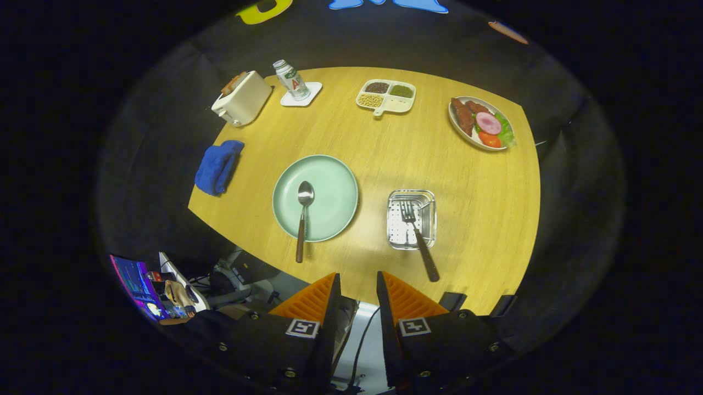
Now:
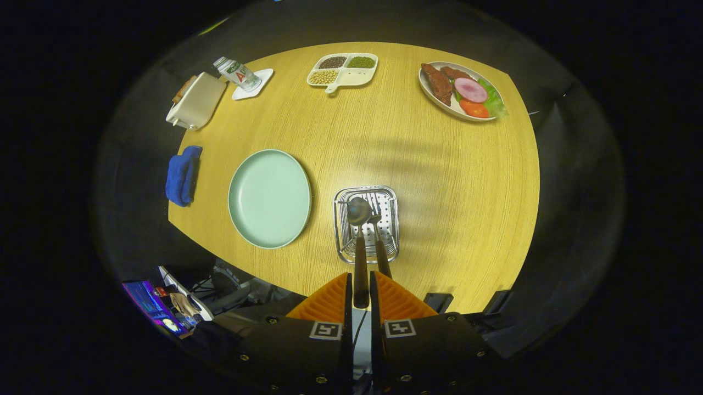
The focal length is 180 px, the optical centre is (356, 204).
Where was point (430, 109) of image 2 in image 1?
[455, 139]
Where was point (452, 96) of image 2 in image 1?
[473, 128]
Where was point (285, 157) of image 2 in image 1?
[337, 163]
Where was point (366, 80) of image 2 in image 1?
[406, 108]
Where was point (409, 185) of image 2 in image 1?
[436, 198]
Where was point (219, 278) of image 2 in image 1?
[218, 277]
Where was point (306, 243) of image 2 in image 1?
[344, 240]
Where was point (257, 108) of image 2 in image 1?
[306, 117]
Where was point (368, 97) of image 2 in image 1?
[407, 123]
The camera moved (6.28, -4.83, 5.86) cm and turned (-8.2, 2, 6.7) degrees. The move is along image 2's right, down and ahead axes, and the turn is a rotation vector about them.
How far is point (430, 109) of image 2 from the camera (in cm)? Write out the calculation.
In image 1: (455, 139)
Lens distortion: too large to triangulate
Depth by eye ≈ 29.5 cm
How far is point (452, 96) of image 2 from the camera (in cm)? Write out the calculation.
In image 1: (473, 128)
Lens distortion: too large to triangulate
Depth by eye ≈ 27.9 cm
